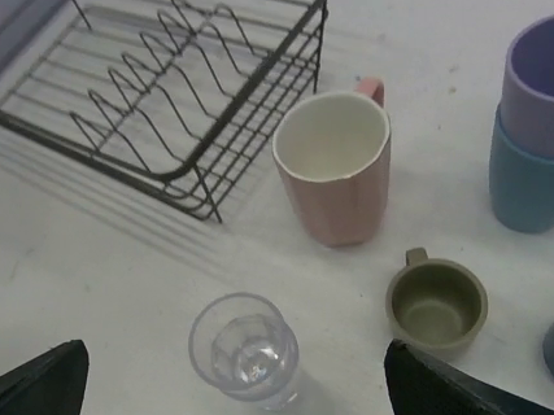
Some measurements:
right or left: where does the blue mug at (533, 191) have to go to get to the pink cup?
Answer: left
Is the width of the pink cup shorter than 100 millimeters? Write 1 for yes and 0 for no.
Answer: 1
